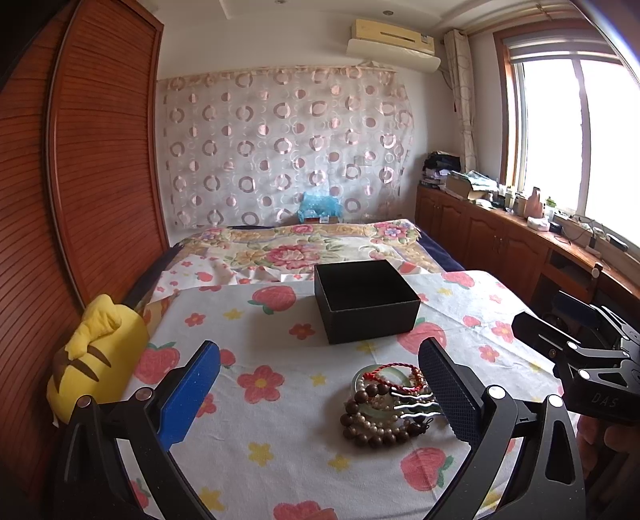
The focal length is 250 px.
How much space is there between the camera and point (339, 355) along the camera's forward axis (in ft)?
1.00

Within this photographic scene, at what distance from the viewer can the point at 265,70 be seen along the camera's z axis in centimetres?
153.0

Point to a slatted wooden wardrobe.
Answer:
(92, 160)

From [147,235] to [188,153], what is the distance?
1.19 metres

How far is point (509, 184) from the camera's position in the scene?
1492 millimetres

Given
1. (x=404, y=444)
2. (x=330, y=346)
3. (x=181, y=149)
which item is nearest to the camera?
(x=404, y=444)

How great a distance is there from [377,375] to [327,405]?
0.221 feet

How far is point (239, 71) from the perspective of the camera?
1.49 m

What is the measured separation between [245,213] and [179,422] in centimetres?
221.1

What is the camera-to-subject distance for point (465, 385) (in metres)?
0.07

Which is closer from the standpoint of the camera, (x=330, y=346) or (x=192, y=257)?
(x=330, y=346)

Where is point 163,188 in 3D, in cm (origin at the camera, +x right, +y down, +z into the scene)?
(-143.4, -76.8, 184.1)

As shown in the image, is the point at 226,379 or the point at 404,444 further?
the point at 226,379

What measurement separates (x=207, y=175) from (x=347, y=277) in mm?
1991

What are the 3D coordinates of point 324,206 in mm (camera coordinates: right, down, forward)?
(40, -581, 2133)

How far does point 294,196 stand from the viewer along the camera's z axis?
83.61 inches

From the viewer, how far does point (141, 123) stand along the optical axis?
0.79 meters

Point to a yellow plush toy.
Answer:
(96,360)

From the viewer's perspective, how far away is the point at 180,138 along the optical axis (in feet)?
5.49
